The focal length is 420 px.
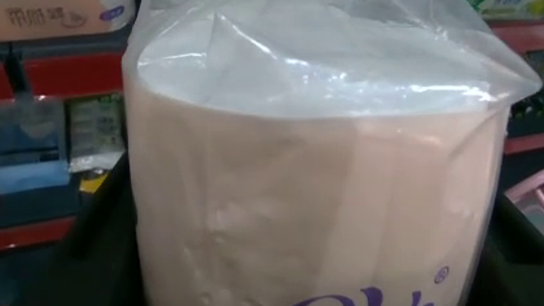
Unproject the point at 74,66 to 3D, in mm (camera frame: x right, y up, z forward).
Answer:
(-185, 80, 388)

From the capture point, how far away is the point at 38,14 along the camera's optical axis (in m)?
0.358

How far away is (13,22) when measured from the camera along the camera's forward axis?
1.174 ft

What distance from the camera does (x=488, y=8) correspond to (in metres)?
0.527

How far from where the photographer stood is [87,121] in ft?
2.532

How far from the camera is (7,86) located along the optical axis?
1.255ft

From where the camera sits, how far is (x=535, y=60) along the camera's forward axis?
43.99 inches

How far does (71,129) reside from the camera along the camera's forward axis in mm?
756

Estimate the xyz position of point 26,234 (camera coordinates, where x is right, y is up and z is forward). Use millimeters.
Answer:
(-427, -141, 719)

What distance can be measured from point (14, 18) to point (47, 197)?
453 mm

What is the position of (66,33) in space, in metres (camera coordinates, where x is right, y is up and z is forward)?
(-0.191, 0.111, 0.385)

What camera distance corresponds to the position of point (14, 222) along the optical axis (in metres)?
0.702

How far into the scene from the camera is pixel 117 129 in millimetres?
772
